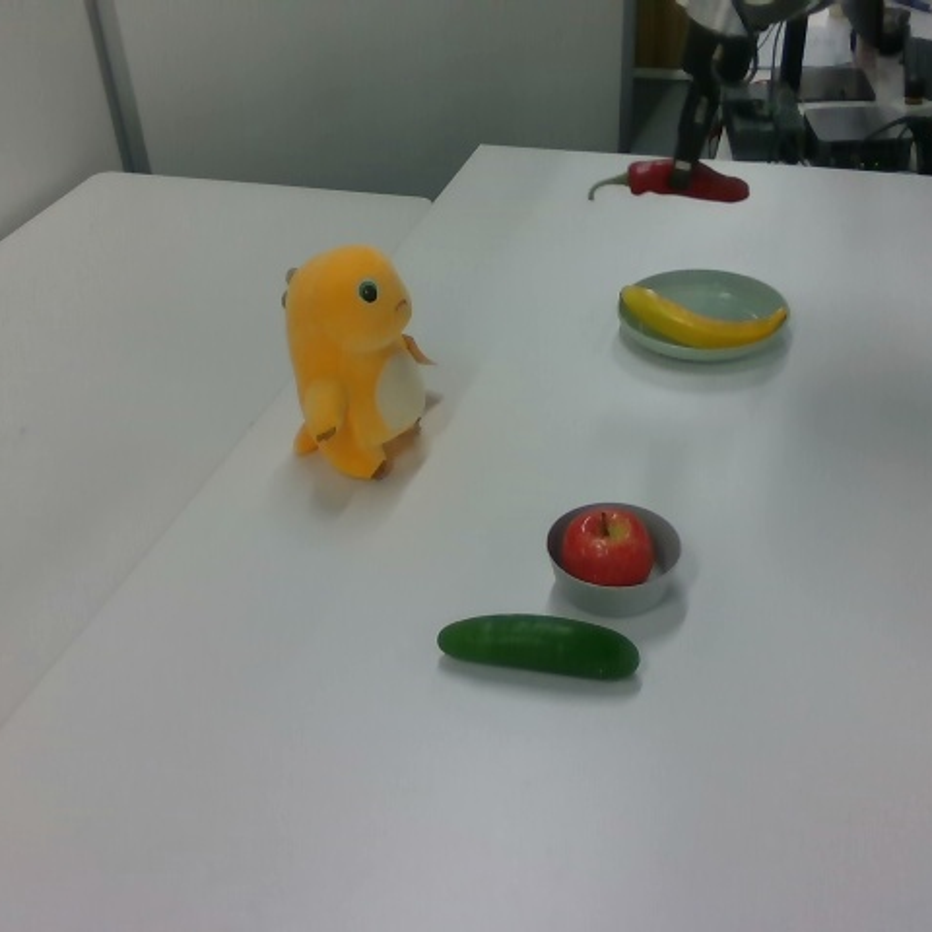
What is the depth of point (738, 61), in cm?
122.6
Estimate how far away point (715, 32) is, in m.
1.214
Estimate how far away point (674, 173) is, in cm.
132.8
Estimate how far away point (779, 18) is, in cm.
106.8
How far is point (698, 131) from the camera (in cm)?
124.9
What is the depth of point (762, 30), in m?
1.193
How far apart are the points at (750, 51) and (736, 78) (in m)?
0.029
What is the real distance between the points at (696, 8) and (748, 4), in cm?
14.8
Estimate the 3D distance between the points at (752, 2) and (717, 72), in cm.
16.8
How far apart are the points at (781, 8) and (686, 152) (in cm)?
24.0
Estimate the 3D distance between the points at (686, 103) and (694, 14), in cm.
9.7
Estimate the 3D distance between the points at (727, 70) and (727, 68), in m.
0.002
